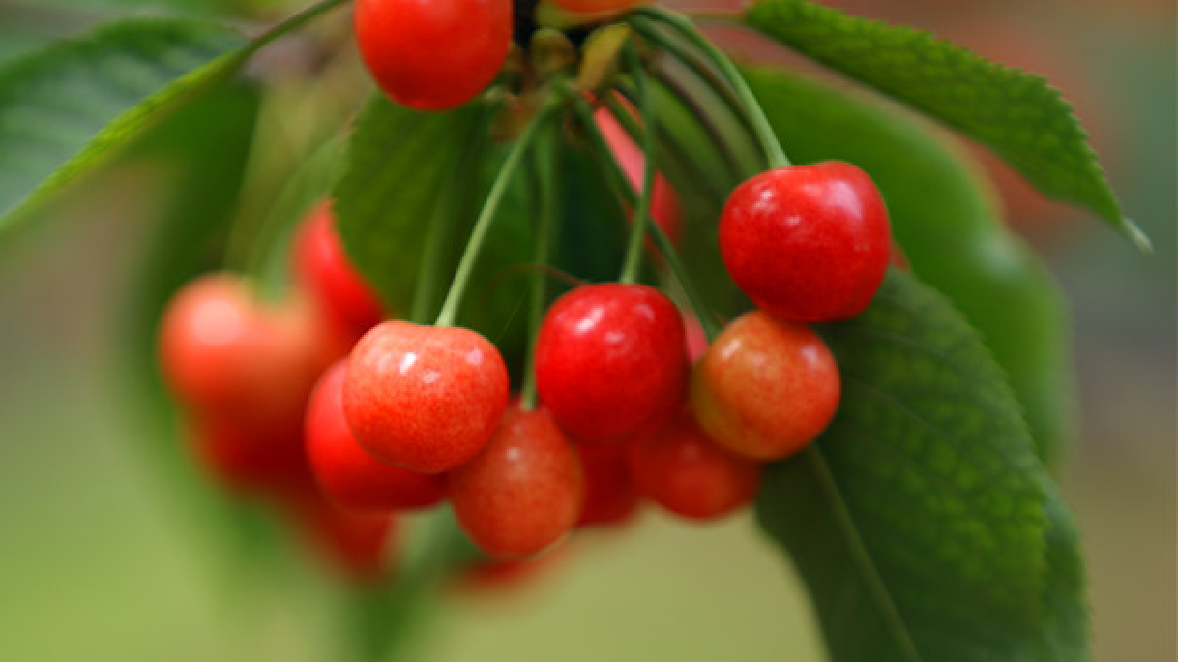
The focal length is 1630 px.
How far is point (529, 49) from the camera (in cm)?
20.5
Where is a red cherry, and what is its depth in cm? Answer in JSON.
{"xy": [807, 240], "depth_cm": 17.8}
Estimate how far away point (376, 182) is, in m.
0.22
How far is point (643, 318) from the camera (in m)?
0.19
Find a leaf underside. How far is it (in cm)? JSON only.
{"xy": [944, 585], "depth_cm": 20.1}
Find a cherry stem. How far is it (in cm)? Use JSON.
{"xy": [540, 256], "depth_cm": 20.6}
